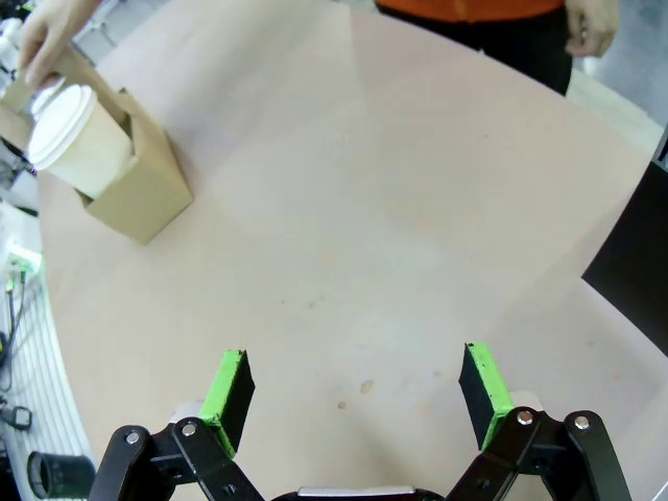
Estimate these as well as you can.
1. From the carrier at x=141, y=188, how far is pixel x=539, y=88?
Around 41.4 centimeters.
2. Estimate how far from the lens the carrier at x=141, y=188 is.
Around 35.0 centimeters.
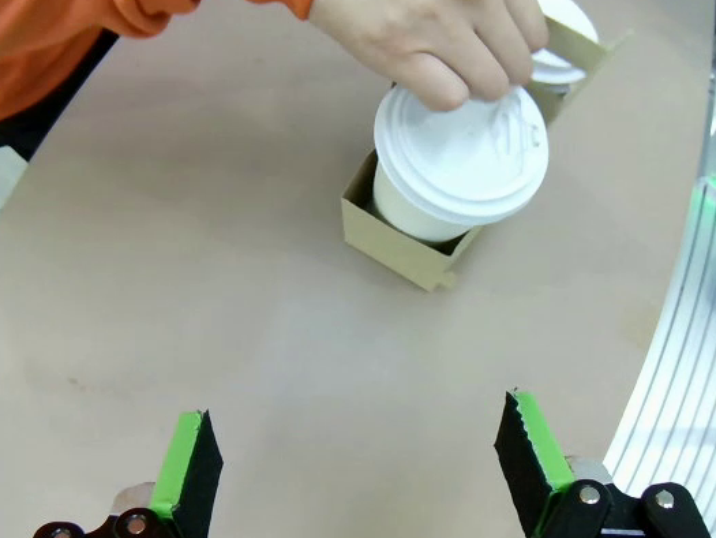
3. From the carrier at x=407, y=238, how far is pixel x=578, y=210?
Around 20.6 centimeters.
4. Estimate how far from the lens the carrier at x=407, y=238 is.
Around 31.4 centimeters.
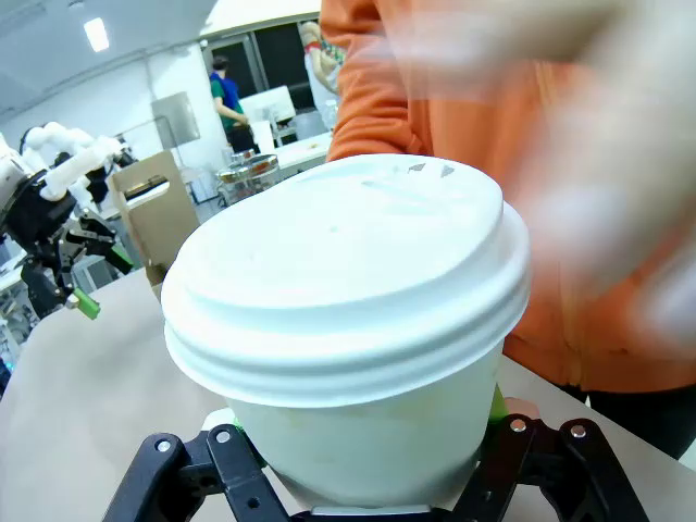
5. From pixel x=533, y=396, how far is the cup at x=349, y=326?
Around 25.9 centimeters.
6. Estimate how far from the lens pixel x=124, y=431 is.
Around 33.5 centimeters.
